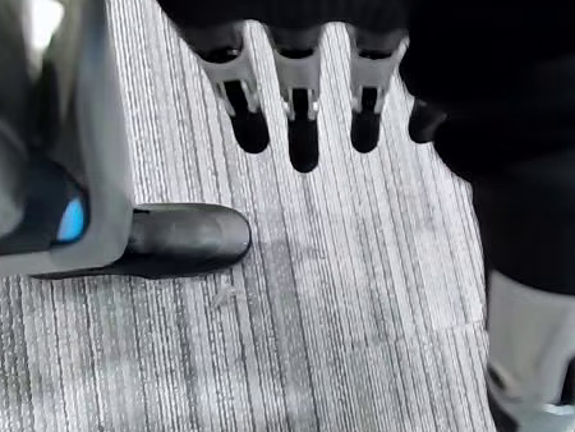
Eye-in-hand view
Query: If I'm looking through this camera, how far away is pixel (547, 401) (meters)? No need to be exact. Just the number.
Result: 0.06
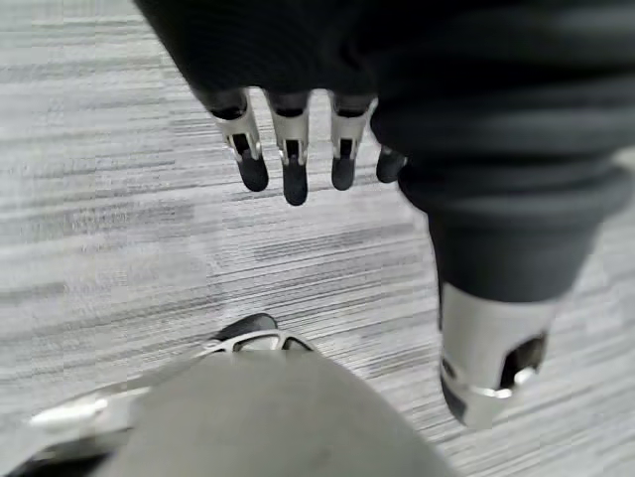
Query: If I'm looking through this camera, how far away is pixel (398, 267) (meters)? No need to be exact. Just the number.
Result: 0.61
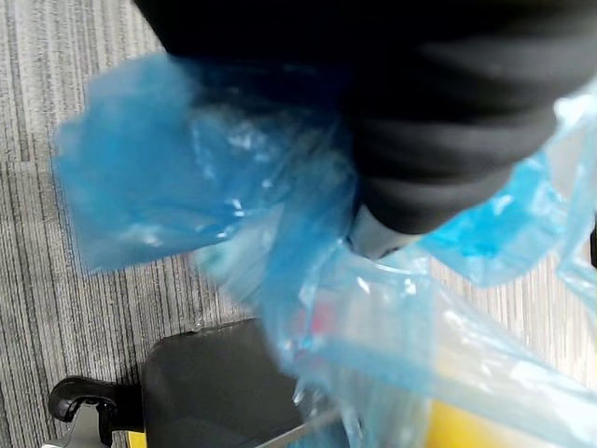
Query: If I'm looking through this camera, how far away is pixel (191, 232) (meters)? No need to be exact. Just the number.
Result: 0.13
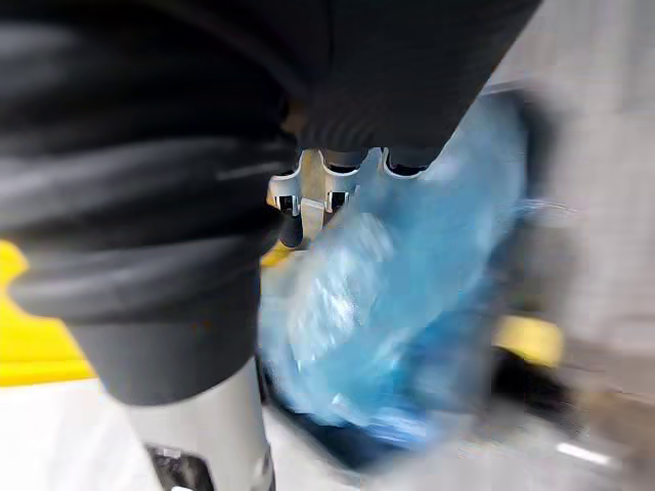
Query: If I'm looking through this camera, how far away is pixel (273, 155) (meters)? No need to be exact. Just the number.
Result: 0.06
